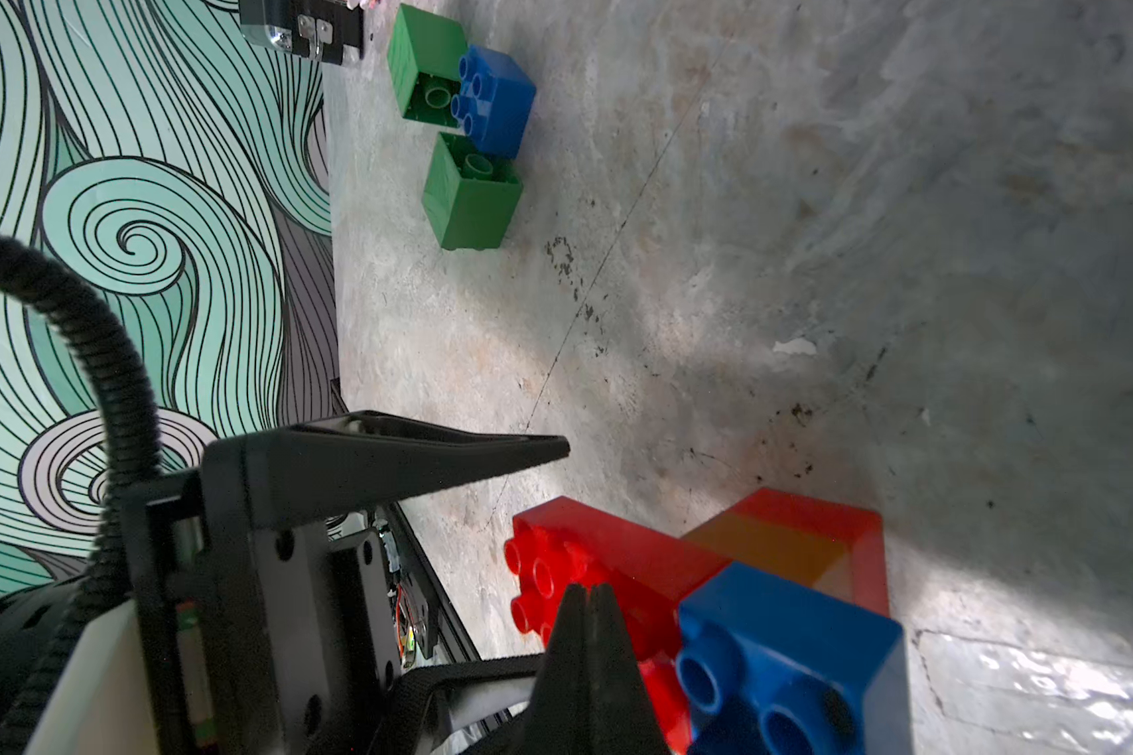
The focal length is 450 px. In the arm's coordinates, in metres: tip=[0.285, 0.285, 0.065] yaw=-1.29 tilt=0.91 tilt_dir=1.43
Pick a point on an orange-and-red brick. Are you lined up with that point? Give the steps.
Orange-and-red brick: at (791, 545)
Spot straight below the gripper: (746, 511)
Gap right in the image ≈ 0.025 m
Gap up in the image ≈ 0.010 m, after correcting for the viewing angle (in raw pixels, the point is below the landing spot)
Image right, in the arm's axes = (cos(yaw), sin(yaw)) = (cos(-1.29), sin(-1.29)) = (0.277, -0.961)
Image up, in the arm's axes = (-sin(yaw), cos(yaw)) = (0.961, 0.277)
Move = gap right × image right + gap up × image up = 0.025 × (0.277, -0.961) + 0.010 × (0.961, 0.277) = (0.017, -0.021) m
Goal = tip + move = (0.285, 0.285) + (0.017, -0.021) = (0.302, 0.264) m
Distance to move = √(0.017² + (-0.021)²) = 0.027 m
Lined up (within 0.02 m)? 0.027 ≥ 0.02, so no
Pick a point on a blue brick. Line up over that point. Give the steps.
Blue brick: at (791, 647)
Spot straight below the gripper: (746, 511)
Gap right in the image ≈ 0.040 m
Gap up in the image ≈ 0.012 m, after correcting for the viewing angle (in raw pixels, the point is below the landing spot)
Image right, in the arm's axes = (cos(yaw), sin(yaw)) = (cos(-1.29), sin(-1.29)) = (0.277, -0.961)
Image up, in the arm's axes = (-sin(yaw), cos(yaw)) = (0.961, 0.277)
Move = gap right × image right + gap up × image up = 0.040 × (0.277, -0.961) + 0.012 × (0.961, 0.277) = (0.023, -0.035) m
Goal = tip + move = (0.285, 0.285) + (0.023, -0.035) = (0.308, 0.250) m
Distance to move = √(0.023² + (-0.035)²) = 0.042 m
Lined up to begin with (within 0.02 m)? 0.042 ≥ 0.02, so no
